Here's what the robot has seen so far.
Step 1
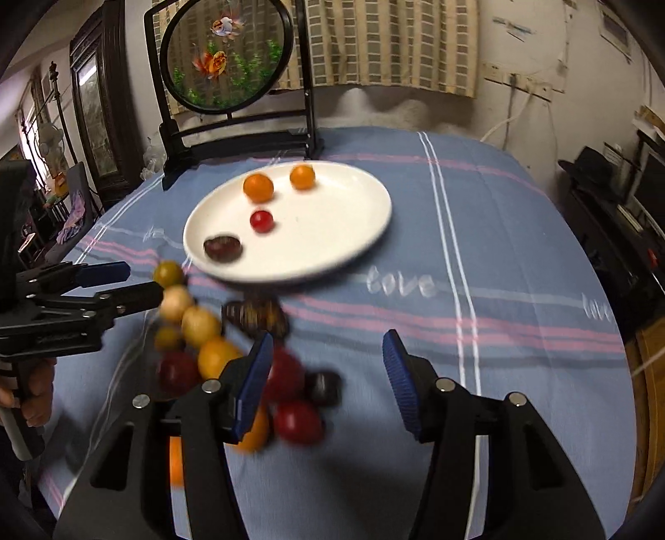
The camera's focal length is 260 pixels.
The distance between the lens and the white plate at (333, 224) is 12.0in.
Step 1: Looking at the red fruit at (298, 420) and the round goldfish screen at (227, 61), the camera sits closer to the red fruit.
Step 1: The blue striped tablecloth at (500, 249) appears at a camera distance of 9.8in.
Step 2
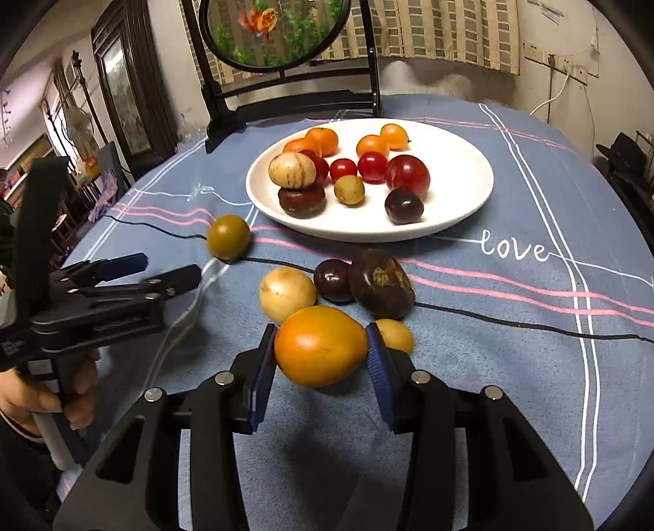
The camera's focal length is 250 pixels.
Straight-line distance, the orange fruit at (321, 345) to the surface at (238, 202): 9.1in.
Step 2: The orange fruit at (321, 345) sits 3.8in from the camera.
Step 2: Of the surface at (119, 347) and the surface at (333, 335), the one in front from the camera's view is the surface at (333, 335).
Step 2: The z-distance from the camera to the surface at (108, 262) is 6.5in.
